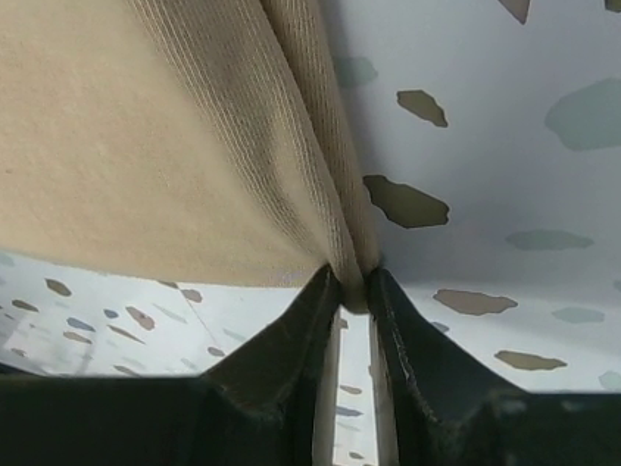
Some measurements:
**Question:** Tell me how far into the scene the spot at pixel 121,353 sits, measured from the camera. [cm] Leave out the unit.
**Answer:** 31.0

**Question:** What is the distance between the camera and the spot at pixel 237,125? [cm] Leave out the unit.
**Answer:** 10.3

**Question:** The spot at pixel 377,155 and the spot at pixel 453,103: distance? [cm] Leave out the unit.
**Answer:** 2.2

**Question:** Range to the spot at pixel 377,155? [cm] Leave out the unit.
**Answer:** 11.4

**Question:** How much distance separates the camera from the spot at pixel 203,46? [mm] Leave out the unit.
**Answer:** 91

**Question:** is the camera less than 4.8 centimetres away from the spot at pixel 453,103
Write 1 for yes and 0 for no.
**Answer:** 0

